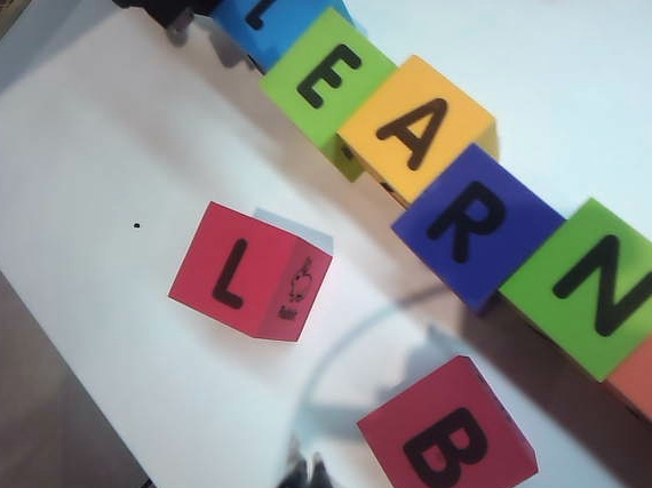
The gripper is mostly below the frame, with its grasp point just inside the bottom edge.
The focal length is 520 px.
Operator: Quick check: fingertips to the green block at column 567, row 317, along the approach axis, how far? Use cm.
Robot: ~9.8 centimeters
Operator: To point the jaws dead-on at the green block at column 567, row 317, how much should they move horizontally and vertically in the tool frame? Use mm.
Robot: 86 millimeters right and 35 millimeters down
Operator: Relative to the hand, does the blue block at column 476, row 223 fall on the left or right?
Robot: right
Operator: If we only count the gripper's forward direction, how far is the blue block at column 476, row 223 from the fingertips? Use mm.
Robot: ~130 millimeters
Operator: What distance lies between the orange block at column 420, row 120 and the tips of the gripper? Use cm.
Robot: ~17.0 centimeters
